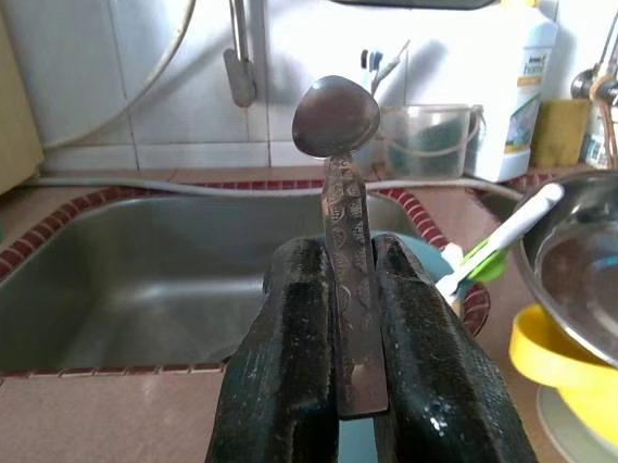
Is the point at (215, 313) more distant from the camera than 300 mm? Yep
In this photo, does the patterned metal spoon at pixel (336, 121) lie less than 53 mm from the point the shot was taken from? Nope
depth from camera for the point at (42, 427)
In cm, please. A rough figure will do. About 23 cm
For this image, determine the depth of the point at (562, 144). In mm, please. About 607 mm
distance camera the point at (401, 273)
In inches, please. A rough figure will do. About 3 in
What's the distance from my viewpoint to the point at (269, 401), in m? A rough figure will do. About 0.06 m
